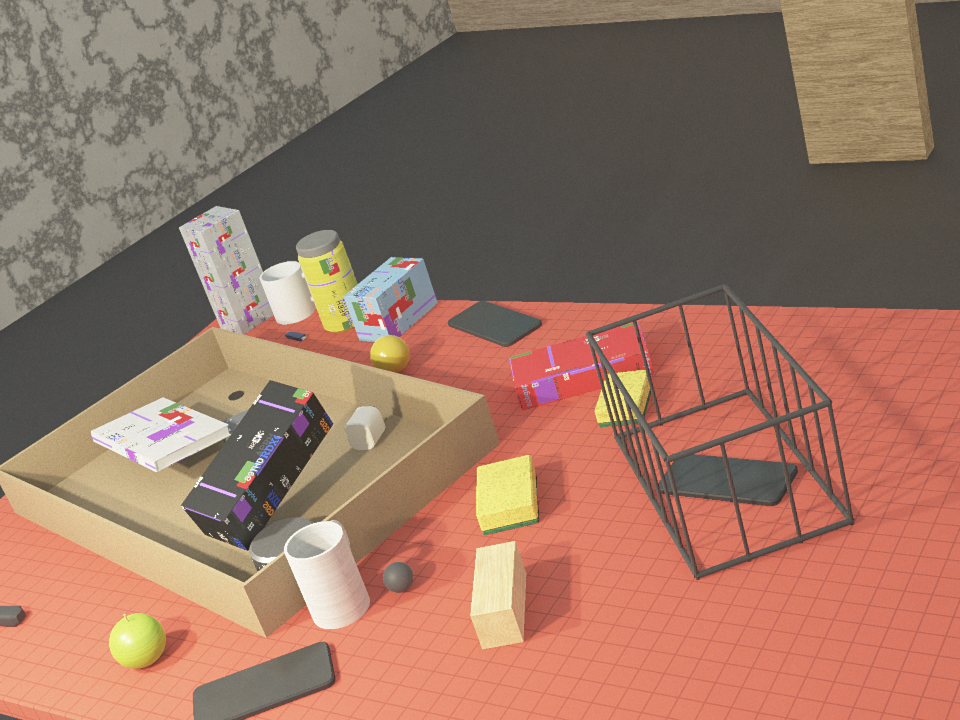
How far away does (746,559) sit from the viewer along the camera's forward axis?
147.6 centimetres

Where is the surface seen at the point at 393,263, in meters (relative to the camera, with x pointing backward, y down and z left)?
(-2.205, -0.149, 0.134)

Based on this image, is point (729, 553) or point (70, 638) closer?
point (729, 553)

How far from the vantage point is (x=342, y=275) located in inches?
86.22

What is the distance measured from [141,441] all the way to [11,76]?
2749mm

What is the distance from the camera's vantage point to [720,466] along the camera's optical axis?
5.335 feet

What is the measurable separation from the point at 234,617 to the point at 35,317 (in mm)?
3014

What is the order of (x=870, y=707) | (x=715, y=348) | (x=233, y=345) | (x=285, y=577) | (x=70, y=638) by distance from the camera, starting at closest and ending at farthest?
1. (x=870, y=707)
2. (x=285, y=577)
3. (x=70, y=638)
4. (x=715, y=348)
5. (x=233, y=345)

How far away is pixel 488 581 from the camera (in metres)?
1.496

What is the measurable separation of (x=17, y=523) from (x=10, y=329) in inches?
100.03

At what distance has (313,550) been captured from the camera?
1601mm

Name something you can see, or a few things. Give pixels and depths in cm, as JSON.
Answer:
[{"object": "box", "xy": [391, 299], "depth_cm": 214.0}, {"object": "phone", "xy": [495, 323], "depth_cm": 209.4}]

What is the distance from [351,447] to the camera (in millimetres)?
1908

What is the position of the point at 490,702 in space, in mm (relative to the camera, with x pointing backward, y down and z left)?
(-1404, 338, -10)

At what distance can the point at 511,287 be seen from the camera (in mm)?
3654

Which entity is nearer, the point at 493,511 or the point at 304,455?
the point at 493,511

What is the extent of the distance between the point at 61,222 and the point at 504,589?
11.169ft

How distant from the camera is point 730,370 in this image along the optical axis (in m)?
1.815
